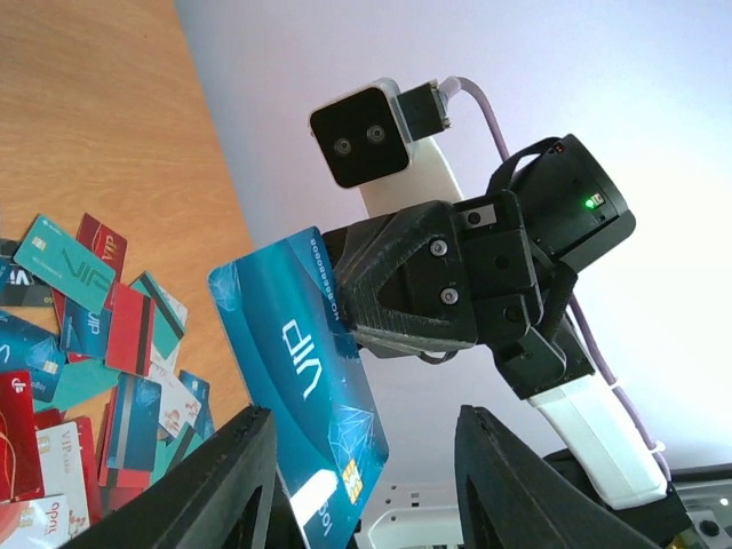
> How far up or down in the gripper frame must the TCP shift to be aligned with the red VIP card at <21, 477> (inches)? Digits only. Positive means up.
-7.6
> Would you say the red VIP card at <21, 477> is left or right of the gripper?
left
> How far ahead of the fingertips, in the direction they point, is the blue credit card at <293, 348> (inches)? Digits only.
1.0
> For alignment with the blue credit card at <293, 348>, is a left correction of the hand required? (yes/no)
Yes.
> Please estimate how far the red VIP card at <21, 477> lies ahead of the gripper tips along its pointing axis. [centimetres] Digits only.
14.2
